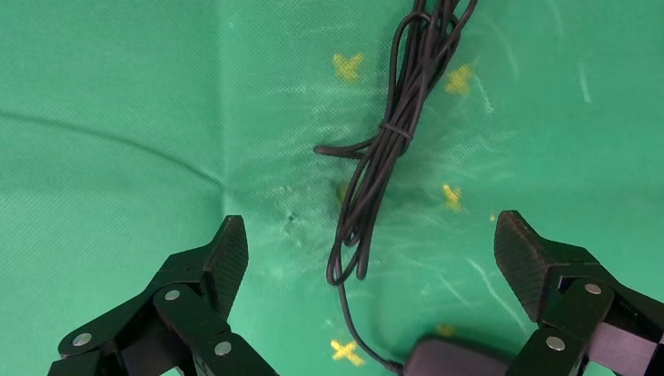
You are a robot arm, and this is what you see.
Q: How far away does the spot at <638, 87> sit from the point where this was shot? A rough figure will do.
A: Roughly 206 mm from the viewpoint.
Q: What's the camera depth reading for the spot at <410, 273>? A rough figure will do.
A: 208 mm from the camera.
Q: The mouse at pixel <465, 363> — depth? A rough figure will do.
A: 213 mm from the camera.
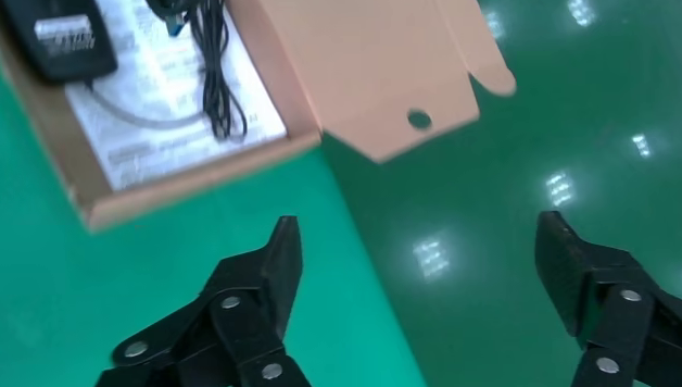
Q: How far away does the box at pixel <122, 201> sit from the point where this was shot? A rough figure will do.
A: Roughly 338 mm from the viewpoint.
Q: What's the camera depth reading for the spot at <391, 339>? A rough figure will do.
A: 435 mm from the camera.
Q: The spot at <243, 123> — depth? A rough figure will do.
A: 413 mm from the camera.
